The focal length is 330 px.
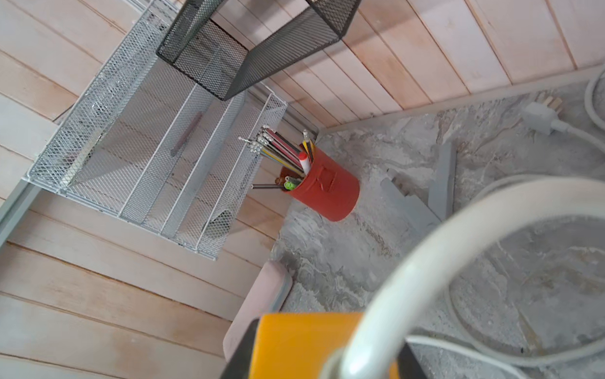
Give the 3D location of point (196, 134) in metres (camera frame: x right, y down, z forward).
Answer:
(-0.211, -0.106, 0.659)

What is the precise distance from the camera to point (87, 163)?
0.528 meters

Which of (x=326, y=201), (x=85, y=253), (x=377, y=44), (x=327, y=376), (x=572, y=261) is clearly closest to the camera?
(x=327, y=376)

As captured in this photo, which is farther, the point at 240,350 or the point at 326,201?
the point at 326,201

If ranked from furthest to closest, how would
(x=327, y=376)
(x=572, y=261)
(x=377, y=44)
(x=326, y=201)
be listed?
(x=326, y=201)
(x=377, y=44)
(x=572, y=261)
(x=327, y=376)

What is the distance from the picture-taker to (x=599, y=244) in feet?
0.959

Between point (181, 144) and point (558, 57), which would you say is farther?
point (181, 144)

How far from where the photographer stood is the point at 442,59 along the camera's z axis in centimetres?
47.2

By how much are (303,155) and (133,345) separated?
46.4 centimetres

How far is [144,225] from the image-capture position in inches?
22.89

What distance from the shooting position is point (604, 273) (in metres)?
0.283

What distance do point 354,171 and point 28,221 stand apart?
55.3cm

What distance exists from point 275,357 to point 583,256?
1.154ft

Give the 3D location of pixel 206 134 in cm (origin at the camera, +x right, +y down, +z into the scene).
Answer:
(-19.2, -10.7, 66.7)

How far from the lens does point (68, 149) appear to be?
48.4cm

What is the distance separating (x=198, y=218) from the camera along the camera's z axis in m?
0.618

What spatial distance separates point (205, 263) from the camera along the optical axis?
0.725 meters

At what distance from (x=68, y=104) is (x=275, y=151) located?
1.239ft

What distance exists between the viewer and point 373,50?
518 millimetres

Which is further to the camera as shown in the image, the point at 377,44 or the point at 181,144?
the point at 181,144

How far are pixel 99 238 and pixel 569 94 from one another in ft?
2.473

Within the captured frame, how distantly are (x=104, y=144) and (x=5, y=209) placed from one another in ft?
0.515

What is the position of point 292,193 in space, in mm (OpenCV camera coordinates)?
(-16, 3, 547)
